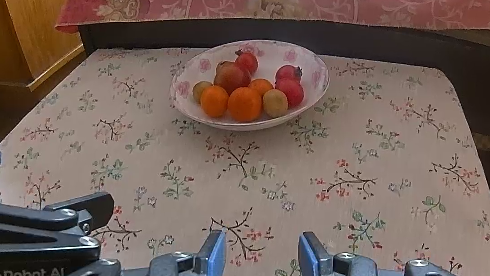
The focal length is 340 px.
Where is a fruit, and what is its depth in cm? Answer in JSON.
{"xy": [245, 104], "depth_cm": 33.6}
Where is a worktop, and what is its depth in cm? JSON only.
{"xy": [371, 164], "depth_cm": 30.8}
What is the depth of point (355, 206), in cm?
27.6
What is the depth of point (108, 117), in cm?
39.0
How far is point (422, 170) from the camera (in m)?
0.296
